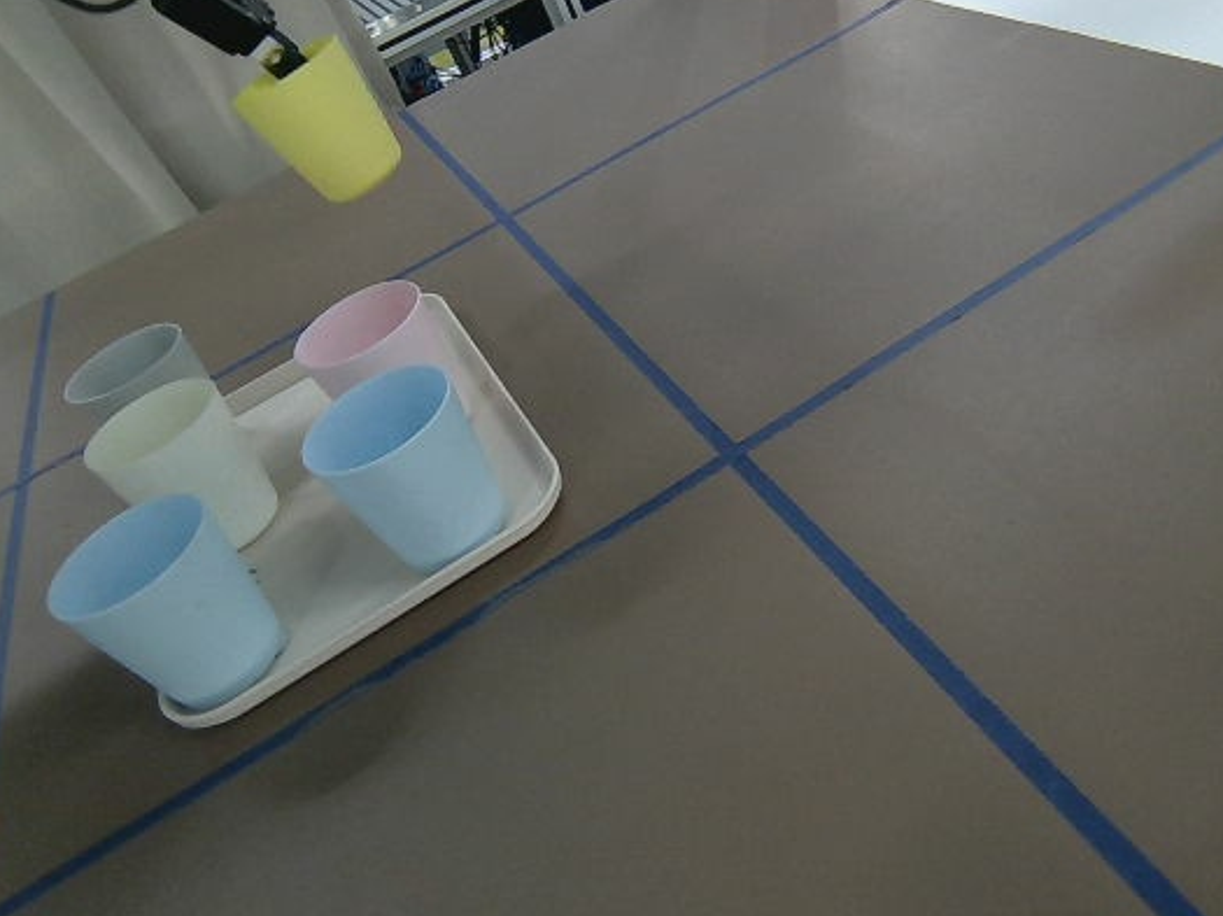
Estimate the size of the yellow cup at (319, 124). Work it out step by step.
Physical size ≈ 8.3 cm
Edges: (288, 74), (362, 193)
Size in the image = √((362 - 288)² + (193 - 74)²) = 140 px
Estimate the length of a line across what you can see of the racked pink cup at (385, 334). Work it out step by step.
Physical size ≈ 7.9 cm
Edges: (293, 353), (437, 324)
Size in the image = √((437 - 293)² + (353 - 324)²) = 147 px
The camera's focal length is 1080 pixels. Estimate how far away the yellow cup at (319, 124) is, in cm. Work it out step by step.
Distance = focal length · physical size / size in the image = 1080 · 8.3 / 140 = 64.0 cm
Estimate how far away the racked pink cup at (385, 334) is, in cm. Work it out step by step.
Distance = focal length · physical size / size in the image = 1080 · 7.9 / 147 = 58.0 cm
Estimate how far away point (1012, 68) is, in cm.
75.8
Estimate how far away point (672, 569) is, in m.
0.49
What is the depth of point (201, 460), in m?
0.57
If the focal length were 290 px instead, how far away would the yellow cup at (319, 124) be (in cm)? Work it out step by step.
Distance = focal length · physical size / size in the image = 290 · 8.3 / 140 = 17.2 cm
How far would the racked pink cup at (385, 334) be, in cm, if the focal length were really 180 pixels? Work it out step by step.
Distance = focal length · physical size / size in the image = 180 · 7.9 / 147 = 9.7 cm
